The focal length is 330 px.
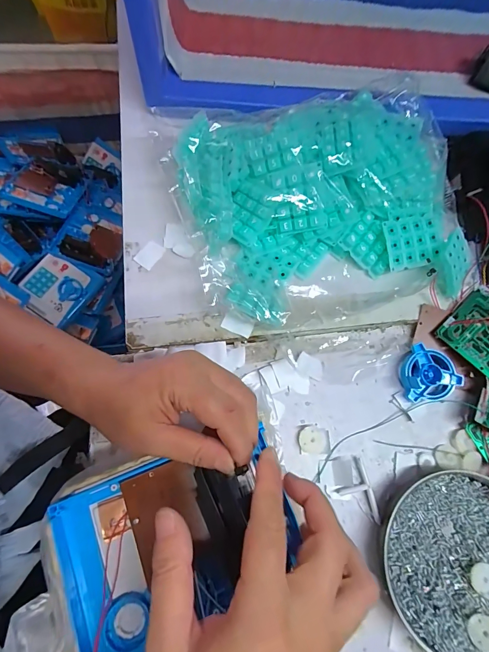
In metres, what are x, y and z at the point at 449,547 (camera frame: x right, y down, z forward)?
(0.176, 0.190, 0.284)

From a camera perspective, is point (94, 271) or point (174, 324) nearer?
point (174, 324)

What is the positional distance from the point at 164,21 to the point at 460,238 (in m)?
0.383

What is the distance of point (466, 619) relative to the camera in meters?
0.258

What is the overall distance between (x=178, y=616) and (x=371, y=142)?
382 mm

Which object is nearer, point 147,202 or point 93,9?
point 147,202

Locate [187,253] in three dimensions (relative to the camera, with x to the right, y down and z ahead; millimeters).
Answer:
(-58, -74, 336)

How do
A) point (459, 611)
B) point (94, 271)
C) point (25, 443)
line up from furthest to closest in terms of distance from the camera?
point (94, 271) → point (25, 443) → point (459, 611)

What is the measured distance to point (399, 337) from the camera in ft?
1.113

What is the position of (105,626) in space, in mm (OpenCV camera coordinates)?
(-94, 204, 224)

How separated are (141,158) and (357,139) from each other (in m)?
0.237

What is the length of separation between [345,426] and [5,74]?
1.089 meters

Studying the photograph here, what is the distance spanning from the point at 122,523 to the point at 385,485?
22.3 centimetres

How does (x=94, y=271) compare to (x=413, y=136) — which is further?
(x=94, y=271)

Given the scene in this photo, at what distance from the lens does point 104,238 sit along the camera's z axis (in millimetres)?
764

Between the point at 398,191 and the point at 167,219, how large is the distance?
23.9 cm

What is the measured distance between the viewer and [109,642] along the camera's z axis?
223 millimetres

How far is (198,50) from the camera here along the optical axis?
406 millimetres

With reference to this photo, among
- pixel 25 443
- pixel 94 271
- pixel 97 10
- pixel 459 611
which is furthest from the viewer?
pixel 97 10

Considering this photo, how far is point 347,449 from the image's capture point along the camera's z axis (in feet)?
0.999

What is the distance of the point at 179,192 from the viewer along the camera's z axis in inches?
12.45

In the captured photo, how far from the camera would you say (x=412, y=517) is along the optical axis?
0.947 ft

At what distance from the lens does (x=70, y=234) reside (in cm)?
72.7
